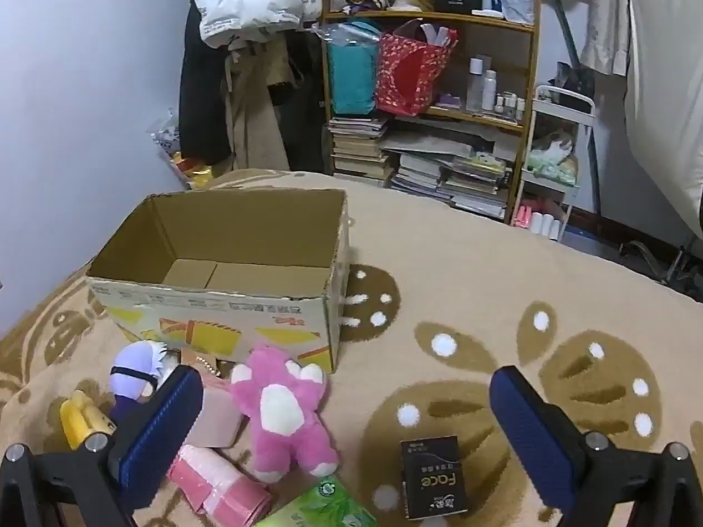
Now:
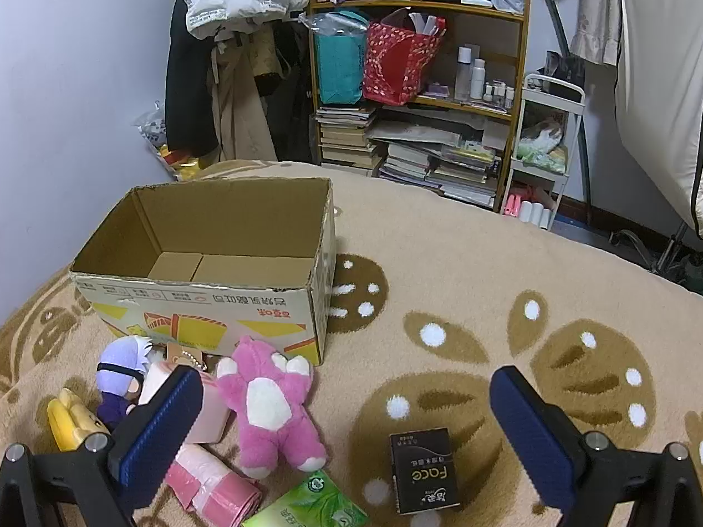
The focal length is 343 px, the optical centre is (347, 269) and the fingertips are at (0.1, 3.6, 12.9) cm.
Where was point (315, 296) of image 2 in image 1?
[329, 305]
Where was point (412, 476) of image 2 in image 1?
[421, 482]
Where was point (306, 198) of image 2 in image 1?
[321, 208]
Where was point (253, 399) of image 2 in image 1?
[267, 405]
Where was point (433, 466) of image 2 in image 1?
[442, 473]
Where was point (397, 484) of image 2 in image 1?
[407, 490]
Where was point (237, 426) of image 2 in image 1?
[249, 431]
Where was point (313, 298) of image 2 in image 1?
[328, 308]
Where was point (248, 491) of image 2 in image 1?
[259, 495]
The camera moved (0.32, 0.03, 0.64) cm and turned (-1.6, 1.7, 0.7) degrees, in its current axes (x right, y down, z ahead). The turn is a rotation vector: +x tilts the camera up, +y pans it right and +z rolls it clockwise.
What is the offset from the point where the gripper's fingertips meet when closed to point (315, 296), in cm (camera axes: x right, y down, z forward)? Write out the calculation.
In image 1: (329, 305)
Lens distortion: small
With the camera's turn undone = (329, 305) rotated by (1.6, -1.7, -0.7) degrees = (319, 296)
Parallax in x = 319 - 315 = 4 px, too small to triangulate
Depth ≈ 24.8 cm
Right of the camera = (x - centre x) × depth / focal length = (315 - 347) × 24.8 / 343 = -2.3 cm
Down from the camera = (y - centre y) × depth / focal length = (296 - 269) × 24.8 / 343 = 2.0 cm
Offset = (right, down, depth) - fingertips = (-2.3, 2.0, 24.8) - (0.1, 3.6, 12.9) = (-2.4, -1.6, 11.9) cm
Between the fingers? no
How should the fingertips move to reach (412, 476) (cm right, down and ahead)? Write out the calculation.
In image 1: (421, 482)
Lens distortion: too large to triangulate
Depth ≈ 21.4 cm
Right of the camera ≈ 4.8 cm
Down from the camera ≈ 15.1 cm
Offset = (right, down, depth) - fingertips = (4.8, 15.1, 21.4) - (0.1, 3.6, 12.9) = (4.7, 11.5, 8.5) cm
Between the fingers? no
